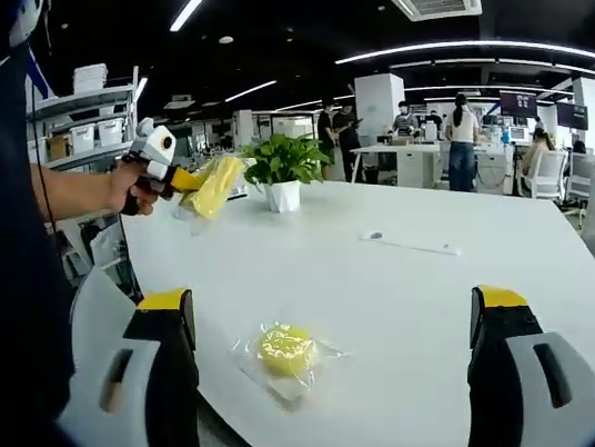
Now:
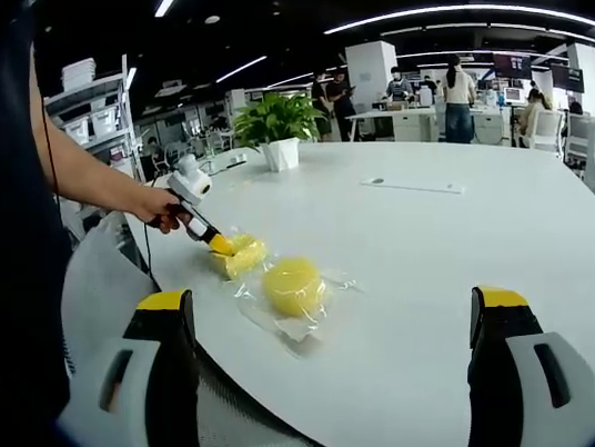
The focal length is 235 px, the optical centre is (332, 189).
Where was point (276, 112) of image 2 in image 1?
[281, 155]
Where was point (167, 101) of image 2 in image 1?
[174, 114]
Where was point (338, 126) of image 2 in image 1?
[341, 156]
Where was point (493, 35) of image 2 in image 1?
[500, 70]
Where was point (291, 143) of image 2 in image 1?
[293, 187]
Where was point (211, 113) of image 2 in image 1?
[218, 132]
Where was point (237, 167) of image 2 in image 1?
[237, 200]
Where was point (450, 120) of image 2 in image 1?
[453, 159]
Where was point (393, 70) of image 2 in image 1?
[400, 104]
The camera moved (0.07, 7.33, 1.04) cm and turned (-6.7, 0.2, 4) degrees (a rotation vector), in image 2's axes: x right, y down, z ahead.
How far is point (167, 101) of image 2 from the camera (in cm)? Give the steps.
In image 1: (174, 114)
Lens distortion: too large to triangulate
Depth ≈ 480.6 cm
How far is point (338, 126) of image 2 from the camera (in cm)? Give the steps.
In image 1: (341, 156)
Lens distortion: small
Corrected for the turn = (341, 156) rotated by (6.7, -0.2, -4) degrees = (337, 127)
Shift in x = 337 − 338 = -1 px, too small to triangulate
Depth ≈ 409.9 cm
